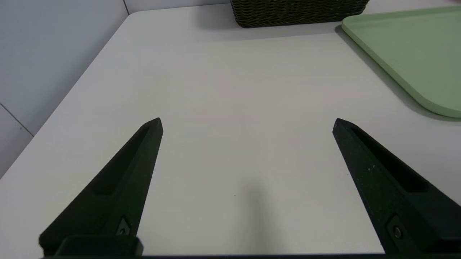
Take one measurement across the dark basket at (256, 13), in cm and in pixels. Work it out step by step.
Actual size ≈ 23.0 cm
Edge pixels: (233, 13), (359, 13)
Size in the image = 359 - 233 = 126 px
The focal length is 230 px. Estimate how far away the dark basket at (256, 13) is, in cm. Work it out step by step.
Distance = focal length × actual size / size in the image = 230 × 23.0 / 126 = 42.0 cm
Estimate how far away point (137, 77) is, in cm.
34.8
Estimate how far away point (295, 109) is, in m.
0.268
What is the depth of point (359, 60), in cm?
33.1
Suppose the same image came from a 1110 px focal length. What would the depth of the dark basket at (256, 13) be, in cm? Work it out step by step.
Distance = focal length × actual size / size in the image = 1110 × 23.0 / 126 = 202.6 cm
